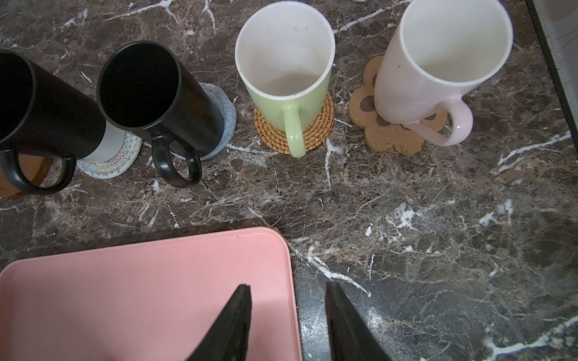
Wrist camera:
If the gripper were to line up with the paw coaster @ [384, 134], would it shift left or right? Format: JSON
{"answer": "right"}
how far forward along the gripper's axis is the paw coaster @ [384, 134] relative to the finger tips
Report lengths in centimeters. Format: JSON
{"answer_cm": 18.8}
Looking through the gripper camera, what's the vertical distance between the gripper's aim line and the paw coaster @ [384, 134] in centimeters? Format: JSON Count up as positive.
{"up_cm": 2.2}
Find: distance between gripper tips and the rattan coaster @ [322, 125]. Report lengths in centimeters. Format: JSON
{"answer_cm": 20.8}
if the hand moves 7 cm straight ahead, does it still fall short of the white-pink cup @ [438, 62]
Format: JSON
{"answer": true}
